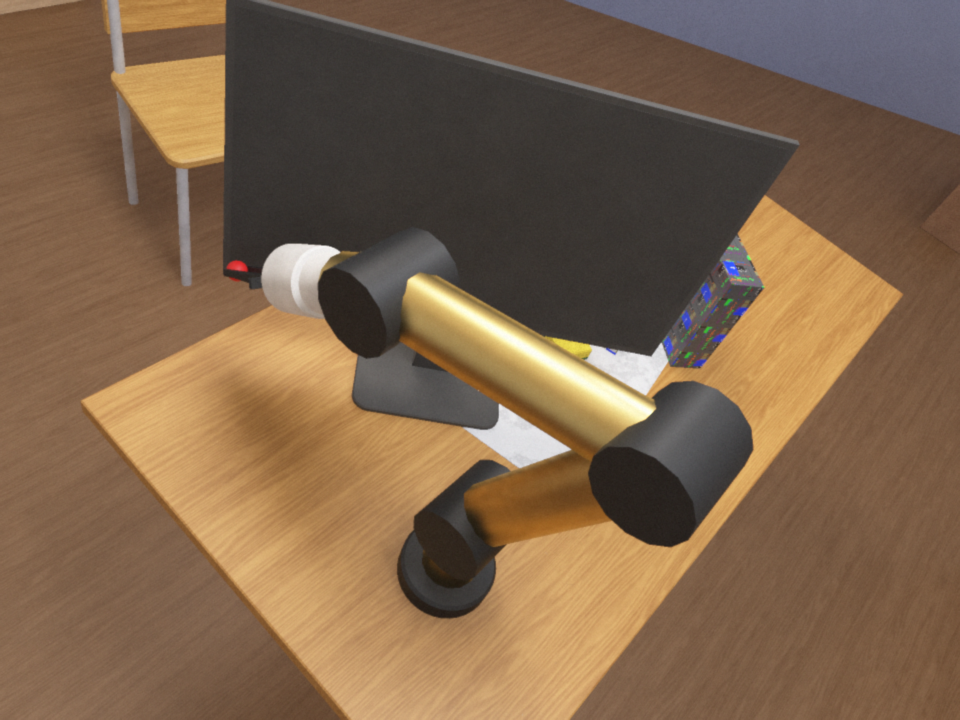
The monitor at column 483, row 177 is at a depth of 33.7 inches.
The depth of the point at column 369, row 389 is 42.9 inches.
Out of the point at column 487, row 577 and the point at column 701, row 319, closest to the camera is the point at column 487, row 577.
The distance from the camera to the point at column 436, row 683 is 34.2 inches.
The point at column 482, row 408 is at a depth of 44.2 inches.
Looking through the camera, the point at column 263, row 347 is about 43.3 inches away.
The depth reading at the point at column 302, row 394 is 42.0 inches.
